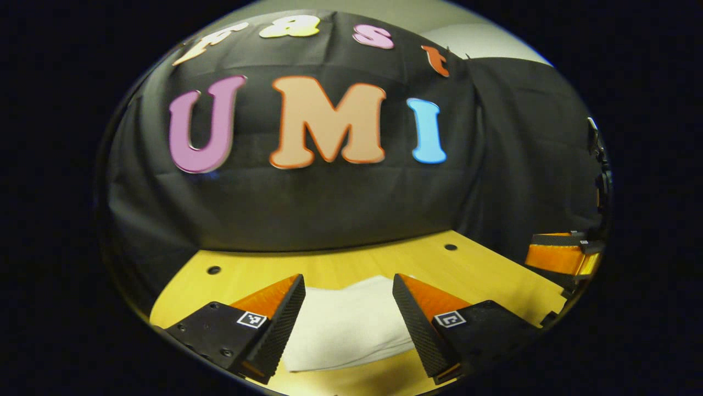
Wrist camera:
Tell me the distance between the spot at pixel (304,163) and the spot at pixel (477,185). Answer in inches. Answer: 30.4 in.
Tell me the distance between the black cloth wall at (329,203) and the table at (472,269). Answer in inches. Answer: 19.9 in.
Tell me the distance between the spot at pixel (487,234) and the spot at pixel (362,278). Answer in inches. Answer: 32.6 in.
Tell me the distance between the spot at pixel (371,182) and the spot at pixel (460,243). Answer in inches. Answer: 17.8 in.
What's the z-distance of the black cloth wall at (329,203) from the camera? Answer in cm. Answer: 50.0 cm.
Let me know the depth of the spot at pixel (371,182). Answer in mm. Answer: 520 mm.
